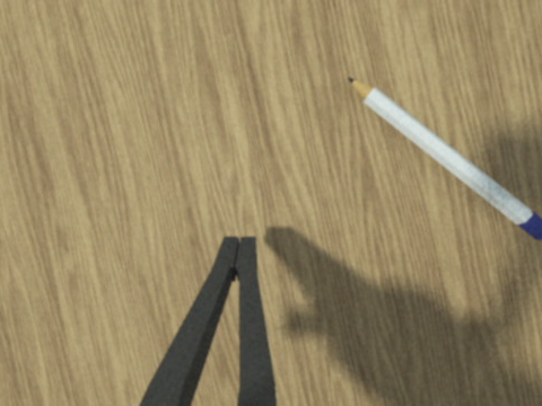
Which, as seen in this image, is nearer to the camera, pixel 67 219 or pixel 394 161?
pixel 394 161

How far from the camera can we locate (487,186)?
0.527 ft

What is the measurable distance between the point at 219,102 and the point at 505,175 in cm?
16.9

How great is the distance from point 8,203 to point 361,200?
9.73 inches

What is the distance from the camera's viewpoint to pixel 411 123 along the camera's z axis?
166mm

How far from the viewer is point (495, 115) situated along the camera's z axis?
166mm

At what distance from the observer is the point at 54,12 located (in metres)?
0.218

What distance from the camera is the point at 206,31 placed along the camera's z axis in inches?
7.75

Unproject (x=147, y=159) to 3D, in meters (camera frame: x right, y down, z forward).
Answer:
(-0.080, -0.028, 0.211)

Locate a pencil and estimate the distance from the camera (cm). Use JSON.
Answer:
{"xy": [454, 161], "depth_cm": 16.3}

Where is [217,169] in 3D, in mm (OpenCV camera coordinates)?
(-33, -21, 201)

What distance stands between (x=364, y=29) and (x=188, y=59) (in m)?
0.107

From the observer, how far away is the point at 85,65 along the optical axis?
0.216 m

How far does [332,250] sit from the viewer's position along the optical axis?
0.189 meters

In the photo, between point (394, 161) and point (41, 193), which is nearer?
point (394, 161)

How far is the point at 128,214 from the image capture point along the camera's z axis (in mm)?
217

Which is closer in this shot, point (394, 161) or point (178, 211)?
point (394, 161)

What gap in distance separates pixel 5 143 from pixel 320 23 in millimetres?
231
